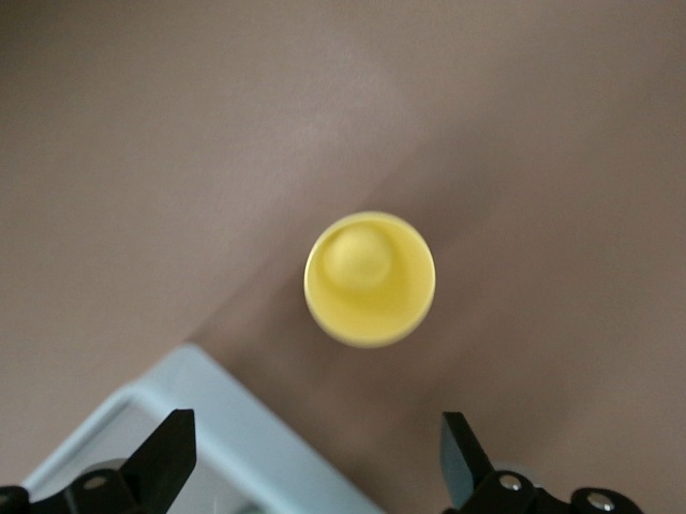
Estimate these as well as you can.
Identify the one closer to the camera: the point at (443, 353) or the point at (137, 88). Use a full sentence. Between the point at (443, 353) and the point at (137, 88), the one that comes first in depth is the point at (137, 88).
Find the real distance, not the image one, between the point at (443, 353) and the grey bin near (213, 412). Use a full sentence. Measured in 3D, the distance from the point at (443, 353) to the grey bin near (213, 412) is 0.182 meters.
Estimate the camera's range to the grey bin near (213, 412). Use a full sentence. Measured from the camera, the grey bin near (213, 412) is 0.262 meters away.
In this picture, how far from the camera is the point at (54, 217)? Use a full sentence. The point at (54, 217) has a depth from the camera of 0.301 meters.
Along the viewing direction, how far away is the point at (227, 367)? Use a full sentence. The distance from the camera to the point at (227, 367) comes out to 0.328 meters.
Checking: how far is the point at (223, 312) from my camera right now? Tell me briefly. The camera depth at the point at (223, 312) is 0.321 meters.
From this vantage point, how far off is the point at (282, 392)? Use a full sentence. The point at (282, 392) lies at roughly 0.335 meters from the camera.
